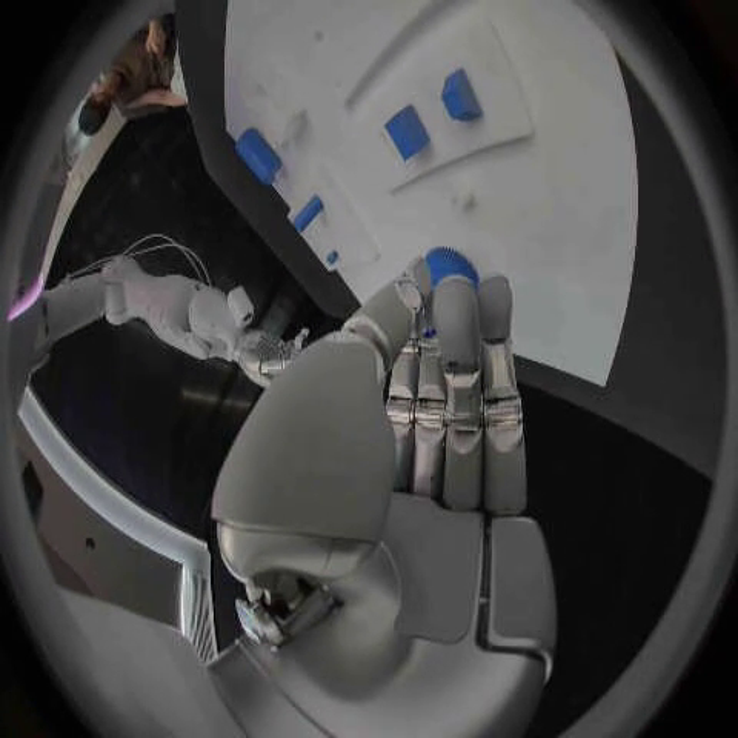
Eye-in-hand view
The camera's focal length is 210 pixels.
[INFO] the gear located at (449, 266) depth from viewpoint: 15.9 cm
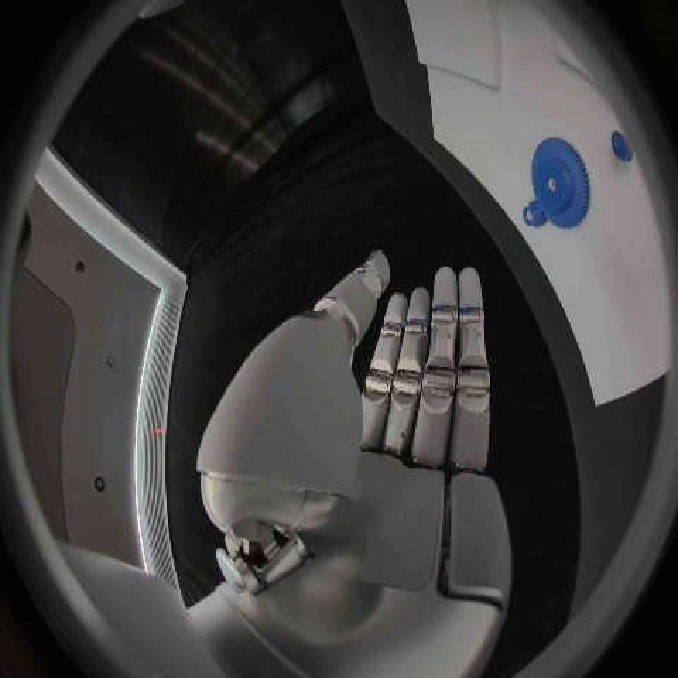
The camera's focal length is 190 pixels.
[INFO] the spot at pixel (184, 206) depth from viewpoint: 101.9 cm
